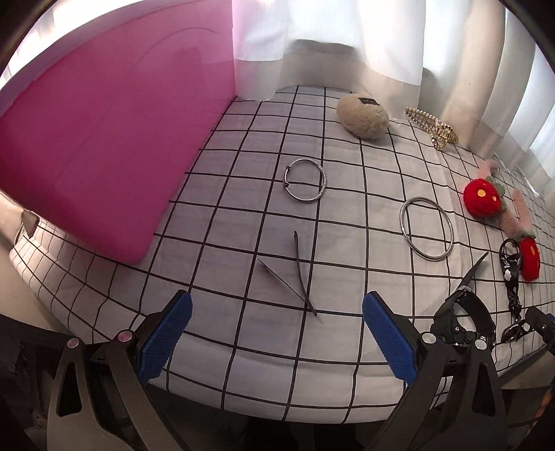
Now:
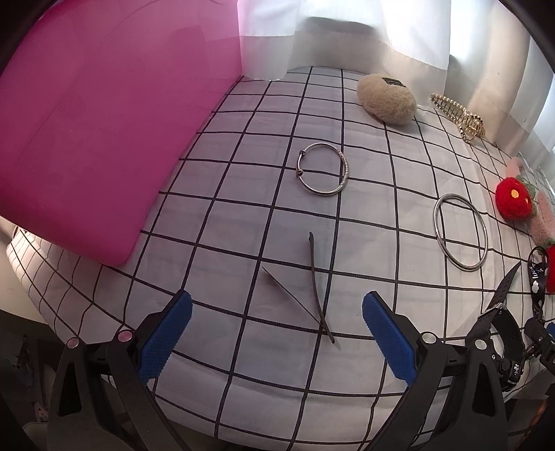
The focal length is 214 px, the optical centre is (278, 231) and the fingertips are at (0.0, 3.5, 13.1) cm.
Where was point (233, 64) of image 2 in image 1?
[228, 85]
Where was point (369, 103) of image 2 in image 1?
[346, 122]
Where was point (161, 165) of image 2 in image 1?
[169, 178]
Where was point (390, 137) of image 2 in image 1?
[364, 150]
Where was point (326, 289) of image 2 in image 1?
[309, 275]
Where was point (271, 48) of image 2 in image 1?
[262, 71]
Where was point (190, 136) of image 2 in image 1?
[193, 152]
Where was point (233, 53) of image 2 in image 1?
[228, 75]
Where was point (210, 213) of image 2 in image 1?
[214, 218]
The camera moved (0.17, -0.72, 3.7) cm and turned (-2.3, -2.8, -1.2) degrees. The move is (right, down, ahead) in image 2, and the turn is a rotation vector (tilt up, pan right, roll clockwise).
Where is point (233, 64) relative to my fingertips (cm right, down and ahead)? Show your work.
In image 1: (228, 85)
Lens distortion: too large to triangulate
Depth by eye ≈ 20.3 cm
Right of the camera ≈ -5.7 cm
Down from the camera ≈ -20.9 cm
Offset = (right, down, depth) - fingertips = (-5.7, -20.9, 20.3) - (0.0, 3.5, 13.1) = (-5.7, -24.4, 7.2) cm
Between the fingers? no
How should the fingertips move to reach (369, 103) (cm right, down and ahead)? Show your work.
In image 1: (346, 122)
Lens distortion: too large to triangulate
Depth by eye ≈ 17.7 cm
Right of the camera ≈ 9.3 cm
Down from the camera ≈ -13.1 cm
Offset = (right, down, depth) - fingertips = (9.3, -13.1, 17.7) - (0.0, 3.5, 13.1) = (9.3, -16.6, 4.6) cm
Between the fingers? no
